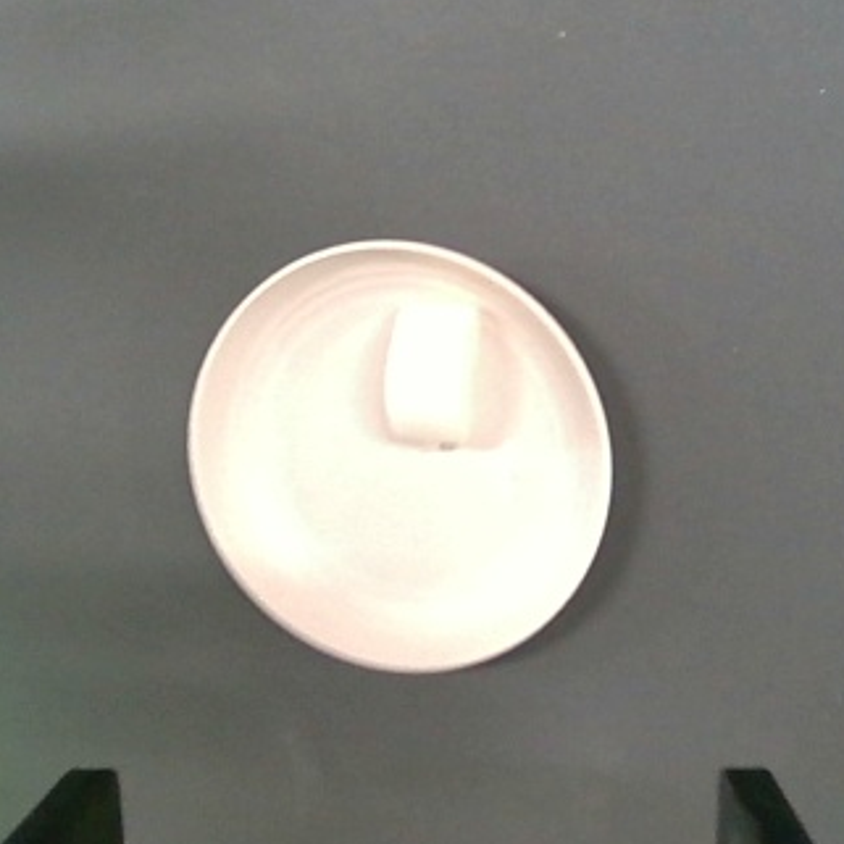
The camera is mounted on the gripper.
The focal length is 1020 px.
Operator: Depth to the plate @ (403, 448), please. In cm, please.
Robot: about 47.5cm
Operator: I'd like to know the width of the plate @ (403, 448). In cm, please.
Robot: about 19.4cm
